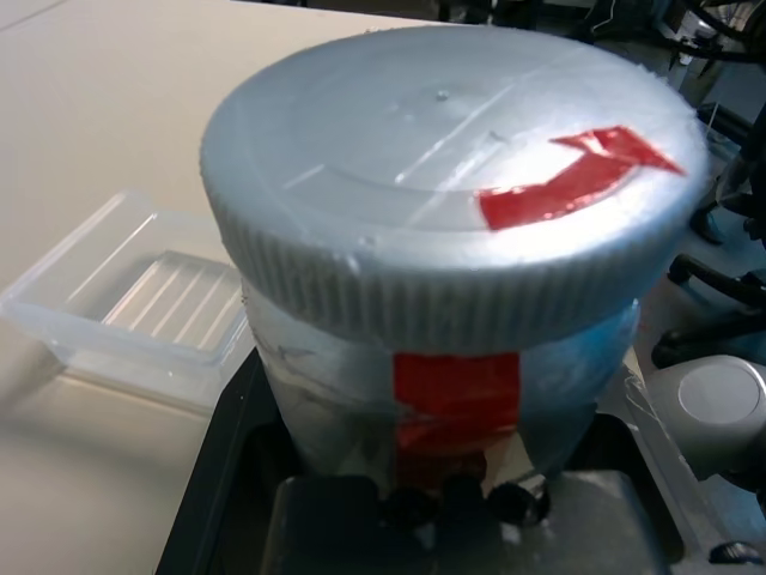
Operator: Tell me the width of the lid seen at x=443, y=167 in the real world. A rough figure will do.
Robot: 6 cm.
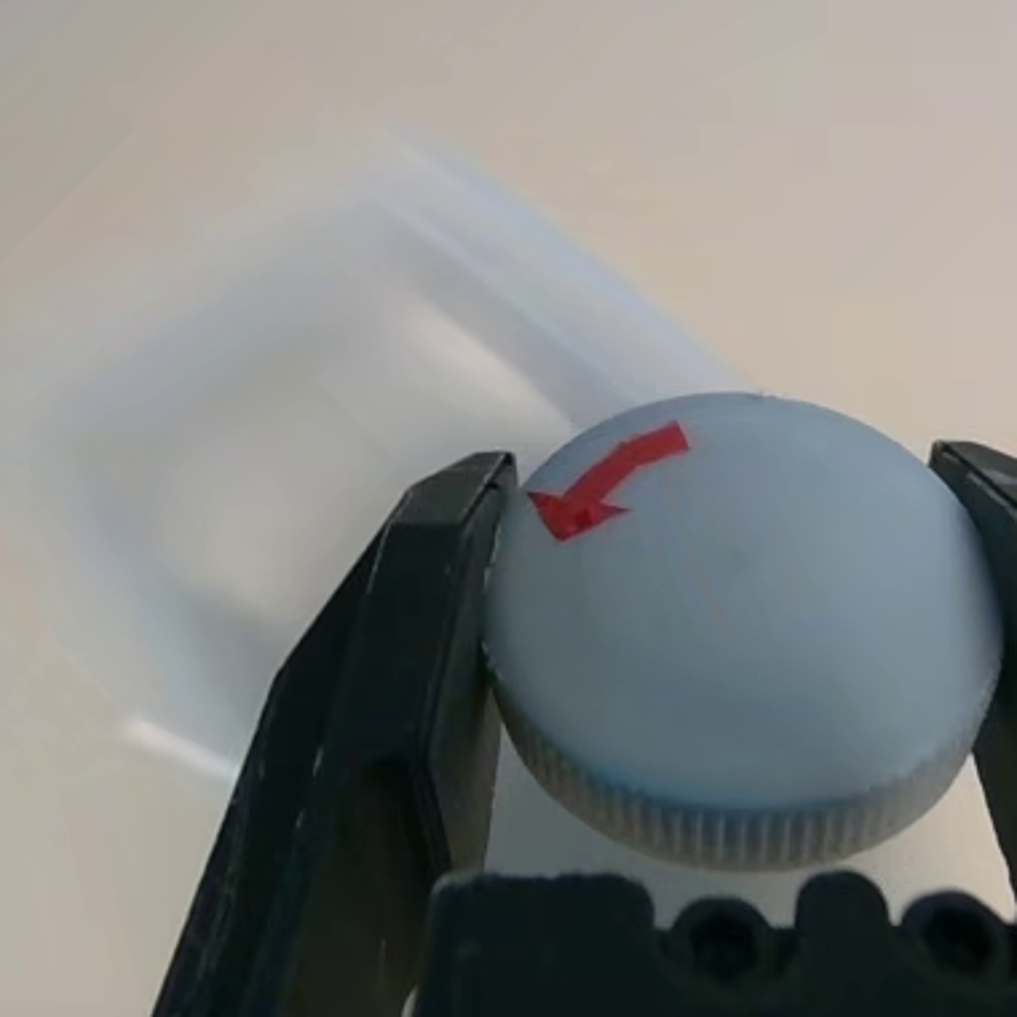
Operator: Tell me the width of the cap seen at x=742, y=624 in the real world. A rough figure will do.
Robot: 5 cm.
